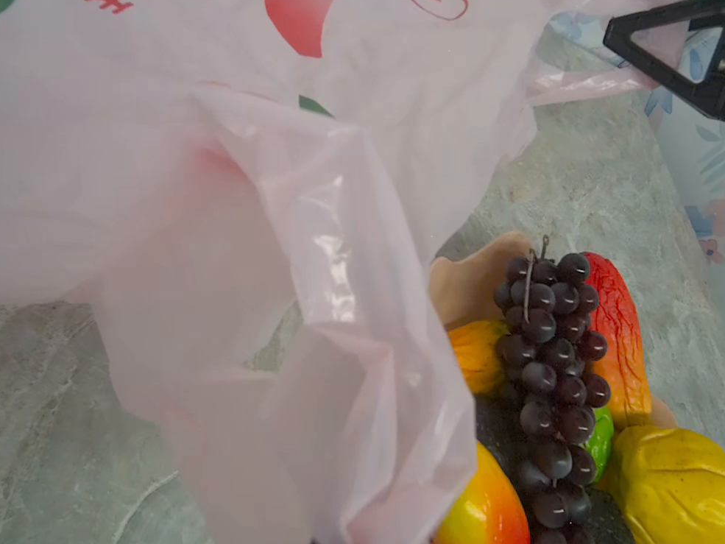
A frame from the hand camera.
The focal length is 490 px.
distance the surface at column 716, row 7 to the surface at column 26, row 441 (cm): 39.5
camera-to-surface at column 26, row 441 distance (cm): 22.9
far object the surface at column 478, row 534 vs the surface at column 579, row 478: surface at column 579, row 478
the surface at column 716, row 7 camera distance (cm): 25.1
